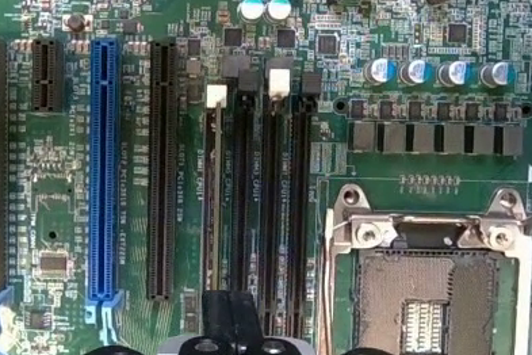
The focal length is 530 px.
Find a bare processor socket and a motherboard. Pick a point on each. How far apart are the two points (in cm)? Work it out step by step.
Bare processor socket: pixel (425, 306), depth ≈ 19.1 cm
Motherboard: pixel (39, 152), depth ≈ 19.3 cm
Offset in the image plane ≈ 15.0 cm
Depth offset = 19.3 - 19.1 = 0.2 cm
Distance = √(offset in the image plane² + depth offset²) = √(15.0² + 0.2²) = 15.0 cm
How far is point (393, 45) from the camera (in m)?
0.189
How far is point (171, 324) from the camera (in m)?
0.194
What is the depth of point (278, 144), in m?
0.187
